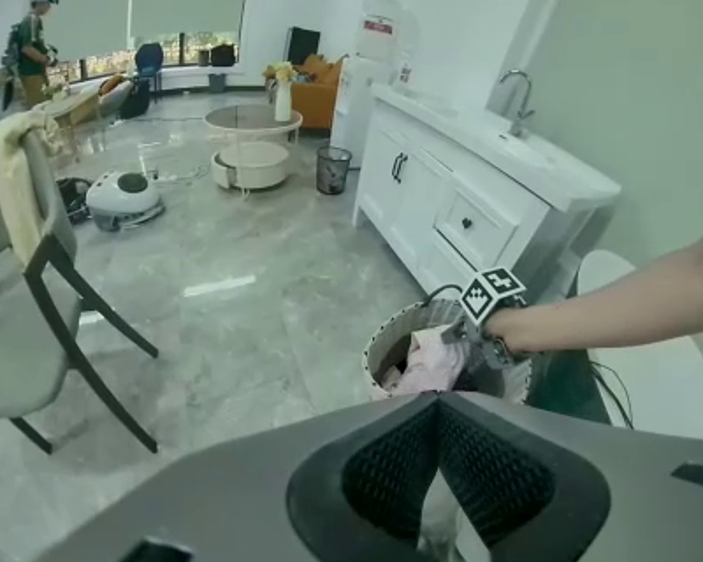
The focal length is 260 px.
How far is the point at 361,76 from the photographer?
167.3 centimetres

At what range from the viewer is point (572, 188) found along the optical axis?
18.99 inches

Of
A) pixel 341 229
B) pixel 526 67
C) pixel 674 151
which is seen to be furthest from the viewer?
pixel 341 229

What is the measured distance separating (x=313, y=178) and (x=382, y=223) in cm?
97.6

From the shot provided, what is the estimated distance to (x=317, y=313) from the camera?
118.1 cm

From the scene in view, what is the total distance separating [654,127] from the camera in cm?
47.3

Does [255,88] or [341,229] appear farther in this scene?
[255,88]

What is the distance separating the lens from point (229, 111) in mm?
1607

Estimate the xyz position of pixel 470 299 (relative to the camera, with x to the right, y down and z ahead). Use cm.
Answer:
(19.4, 3.3, 40.9)

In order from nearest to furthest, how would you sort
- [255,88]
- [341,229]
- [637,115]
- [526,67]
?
1. [637,115]
2. [526,67]
3. [341,229]
4. [255,88]

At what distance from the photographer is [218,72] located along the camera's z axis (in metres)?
3.614

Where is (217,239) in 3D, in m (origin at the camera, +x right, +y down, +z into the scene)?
(-0.732, -0.212, 1.445)

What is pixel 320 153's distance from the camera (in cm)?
176.5

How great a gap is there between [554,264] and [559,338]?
35.77 inches

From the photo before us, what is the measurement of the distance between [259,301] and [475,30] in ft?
5.666

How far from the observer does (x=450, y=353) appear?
0.503 m

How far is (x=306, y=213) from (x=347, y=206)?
28.7cm

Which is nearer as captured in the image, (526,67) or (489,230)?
(489,230)

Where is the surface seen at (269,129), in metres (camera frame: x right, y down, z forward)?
(-0.499, -0.836, 1.418)

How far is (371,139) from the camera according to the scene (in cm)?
122.3

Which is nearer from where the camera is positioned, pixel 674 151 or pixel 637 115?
pixel 674 151

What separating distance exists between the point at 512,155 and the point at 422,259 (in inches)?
22.22

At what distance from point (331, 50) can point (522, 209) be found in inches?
148.32
